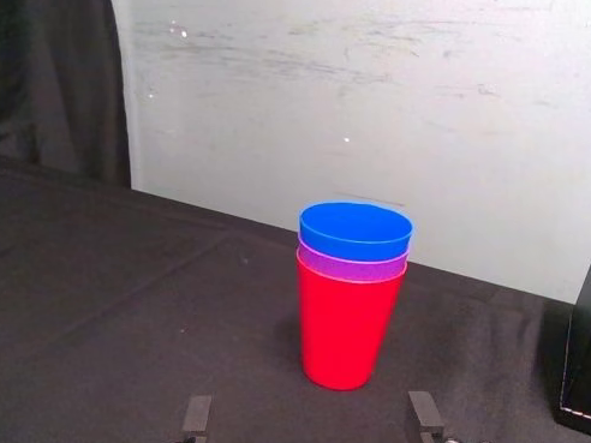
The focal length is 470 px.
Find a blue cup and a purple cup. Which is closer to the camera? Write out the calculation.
Blue cup: pixel (342, 227), depth ~ 29.1 cm
Purple cup: pixel (366, 271), depth ~ 24.7 cm
Compare the depths: 24.7 < 29.1
Answer: purple cup
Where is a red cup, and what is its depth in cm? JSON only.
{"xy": [345, 313], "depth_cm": 26.0}
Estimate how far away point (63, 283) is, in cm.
39.0
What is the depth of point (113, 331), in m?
0.334
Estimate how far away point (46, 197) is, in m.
0.569
